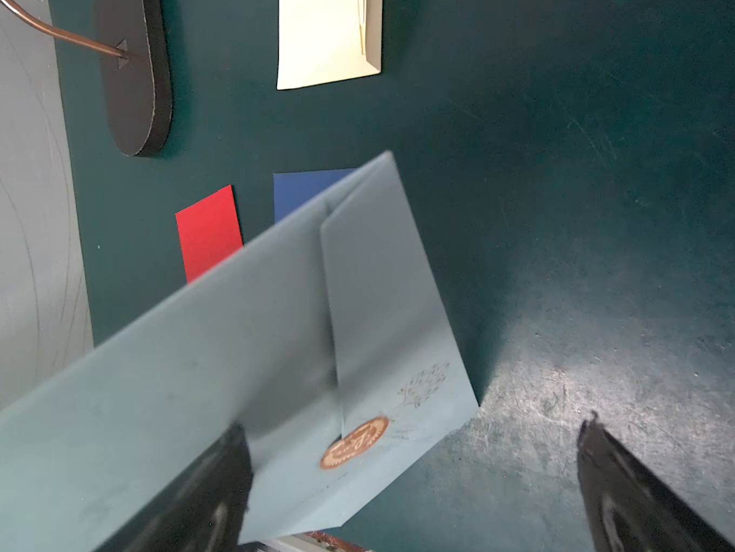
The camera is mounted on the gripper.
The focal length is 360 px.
Which has fewer pixel columns between it and the image's left edge: the blue-grey envelope at x=216, y=346 or the round copper seal?
Answer:
the blue-grey envelope
After rotating the picture half a turn, is the blue-grey envelope at x=216, y=346 on the left or right of the round copper seal?
Answer:
right
If the robot collected items in top-down order as shown in the photo, which of the blue-grey envelope at x=216, y=346 or the round copper seal would be collected later?
Answer:
the round copper seal
Pushing it away from the image centre, which direction does the pale blue envelope at x=132, y=402 go: right or left?
Answer:
left
Which direction should the blue-grey envelope at x=216, y=346 be pushed, toward the camera or away from the camera, so it ends up the same distance from the lens as the round copper seal?
Answer:
away from the camera
If you pan a magnifier downward starting at the photo's top edge, which of the round copper seal or the blue-grey envelope at x=216, y=346 does it pass over first?
Answer:
the blue-grey envelope
